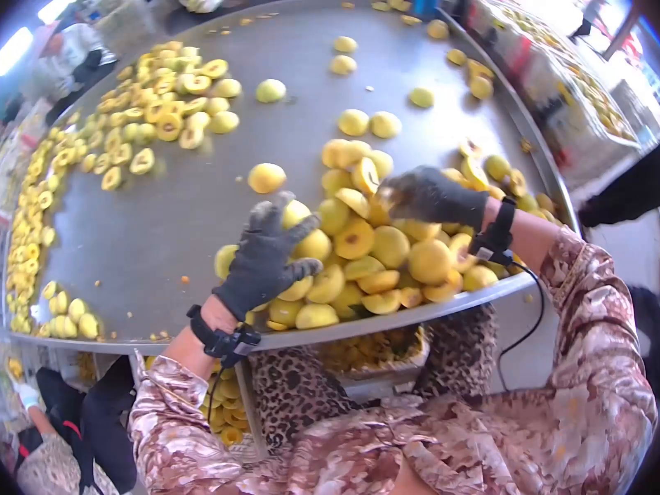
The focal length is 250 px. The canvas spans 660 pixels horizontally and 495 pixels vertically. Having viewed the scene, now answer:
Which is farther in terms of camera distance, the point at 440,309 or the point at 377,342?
the point at 377,342

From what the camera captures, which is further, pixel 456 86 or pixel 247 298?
pixel 456 86

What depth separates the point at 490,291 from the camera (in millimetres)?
372

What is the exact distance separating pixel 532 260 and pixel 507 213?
6.8 cm

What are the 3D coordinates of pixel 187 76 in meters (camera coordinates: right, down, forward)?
(-0.399, -0.482, 0.509)

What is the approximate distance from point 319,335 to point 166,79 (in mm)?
811

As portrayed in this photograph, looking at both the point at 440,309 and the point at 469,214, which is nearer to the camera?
the point at 469,214

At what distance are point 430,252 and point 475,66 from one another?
65.0 cm

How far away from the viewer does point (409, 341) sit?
2.149ft

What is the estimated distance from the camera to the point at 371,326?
0.356 metres

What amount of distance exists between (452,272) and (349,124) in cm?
35.1

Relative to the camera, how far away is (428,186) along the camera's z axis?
30.1cm

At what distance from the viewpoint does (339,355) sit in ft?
2.098

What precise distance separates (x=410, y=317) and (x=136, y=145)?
0.737m

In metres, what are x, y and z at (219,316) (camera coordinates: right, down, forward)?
(-0.131, 0.081, 0.272)

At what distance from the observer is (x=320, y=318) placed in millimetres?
356

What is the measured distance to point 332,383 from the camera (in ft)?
1.513

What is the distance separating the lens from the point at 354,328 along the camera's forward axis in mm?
355

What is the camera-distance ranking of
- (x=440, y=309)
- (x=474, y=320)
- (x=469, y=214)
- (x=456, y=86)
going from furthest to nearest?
(x=456, y=86)
(x=474, y=320)
(x=440, y=309)
(x=469, y=214)

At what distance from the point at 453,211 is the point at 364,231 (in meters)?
0.145

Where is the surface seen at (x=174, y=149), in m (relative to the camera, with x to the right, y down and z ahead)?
(-0.372, -0.235, 0.492)

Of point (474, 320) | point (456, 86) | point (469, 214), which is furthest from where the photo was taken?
point (456, 86)

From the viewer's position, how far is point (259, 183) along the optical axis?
45.4 centimetres
